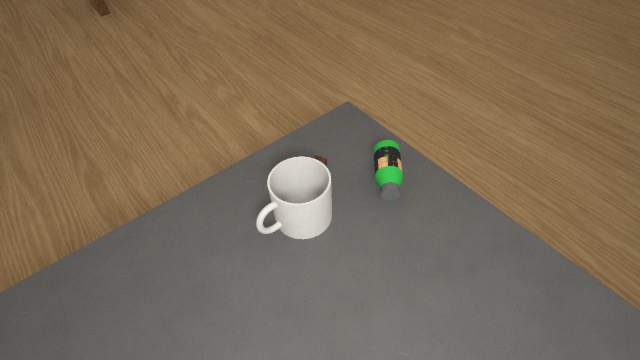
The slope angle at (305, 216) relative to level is 90 degrees.
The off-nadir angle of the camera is 40 degrees.
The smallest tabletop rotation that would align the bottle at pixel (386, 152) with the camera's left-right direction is 87 degrees.
